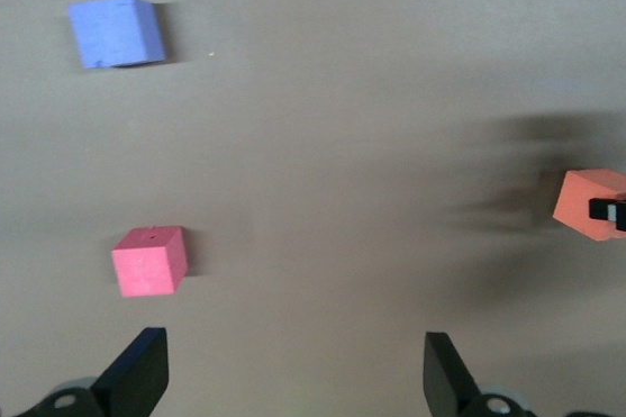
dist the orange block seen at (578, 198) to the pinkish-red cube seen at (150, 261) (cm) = 47.6
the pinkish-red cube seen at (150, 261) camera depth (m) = 0.478
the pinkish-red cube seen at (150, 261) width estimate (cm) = 8.4
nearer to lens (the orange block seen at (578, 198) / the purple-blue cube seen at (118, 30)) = purple-blue cube
